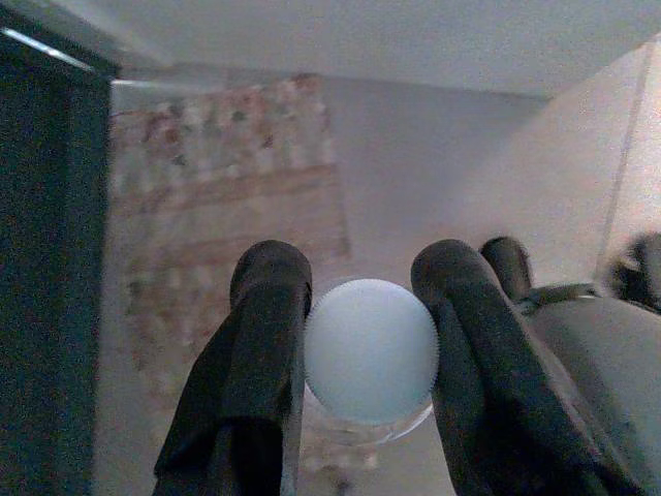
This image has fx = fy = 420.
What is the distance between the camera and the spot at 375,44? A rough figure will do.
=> Roughly 46 centimeters
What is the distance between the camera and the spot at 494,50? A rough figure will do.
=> Roughly 42 centimeters
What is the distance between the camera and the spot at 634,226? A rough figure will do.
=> Roughly 58 centimeters
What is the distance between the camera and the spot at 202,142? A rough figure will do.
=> Roughly 64 centimeters
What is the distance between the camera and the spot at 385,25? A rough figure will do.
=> Roughly 40 centimeters
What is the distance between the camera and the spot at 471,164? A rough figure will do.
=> Roughly 59 centimeters
